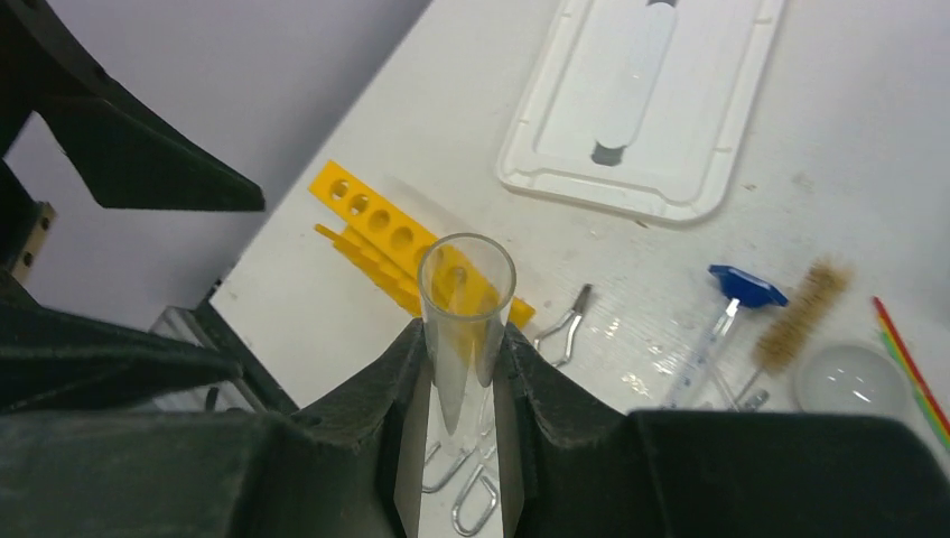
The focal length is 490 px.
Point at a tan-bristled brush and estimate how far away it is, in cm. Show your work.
Location: (826, 280)
Opposite edges: (743, 397), (837, 266)
Apparent size = sqrt((837 - 743)^2 + (397 - 266)^2) = 161 px
True size: about 12.4 cm
Depth = focal length * true size / apparent size = 490 * 12.4 / 161 = 37.7 cm
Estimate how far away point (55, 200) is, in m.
0.477
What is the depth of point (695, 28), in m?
0.470
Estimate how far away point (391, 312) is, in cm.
50.7
